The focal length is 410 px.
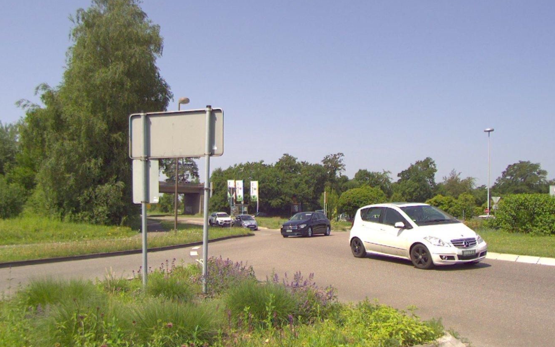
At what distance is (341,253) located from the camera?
12.6m

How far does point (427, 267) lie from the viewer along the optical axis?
9801 millimetres

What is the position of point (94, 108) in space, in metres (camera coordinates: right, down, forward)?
(-13.97, -4.80, 30.97)

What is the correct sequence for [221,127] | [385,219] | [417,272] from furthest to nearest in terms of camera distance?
[385,219], [417,272], [221,127]

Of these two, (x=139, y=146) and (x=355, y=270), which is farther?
(x=355, y=270)

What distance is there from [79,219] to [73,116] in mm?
7110

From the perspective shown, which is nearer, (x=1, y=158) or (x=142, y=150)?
(x=142, y=150)

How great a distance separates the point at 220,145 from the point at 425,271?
18.2 ft

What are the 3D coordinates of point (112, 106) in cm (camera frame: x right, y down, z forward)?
(-1198, -463, 2942)

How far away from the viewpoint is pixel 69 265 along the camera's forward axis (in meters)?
10.4

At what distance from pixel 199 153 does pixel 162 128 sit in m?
0.82

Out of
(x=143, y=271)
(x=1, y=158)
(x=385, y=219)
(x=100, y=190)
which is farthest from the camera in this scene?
(x=1, y=158)

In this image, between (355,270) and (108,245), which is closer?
(355,270)

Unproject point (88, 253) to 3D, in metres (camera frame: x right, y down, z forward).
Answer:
(-6.20, 2.51, 12.98)

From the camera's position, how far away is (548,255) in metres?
11.0

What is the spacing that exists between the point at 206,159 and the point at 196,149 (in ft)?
0.91

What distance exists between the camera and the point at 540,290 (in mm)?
7336

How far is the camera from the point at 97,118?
2953 centimetres

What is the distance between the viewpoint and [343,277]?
346 inches

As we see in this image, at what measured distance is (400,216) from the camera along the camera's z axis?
12.3 metres

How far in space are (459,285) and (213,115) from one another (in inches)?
208

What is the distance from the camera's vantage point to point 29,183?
43812 millimetres

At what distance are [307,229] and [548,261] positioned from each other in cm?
1523
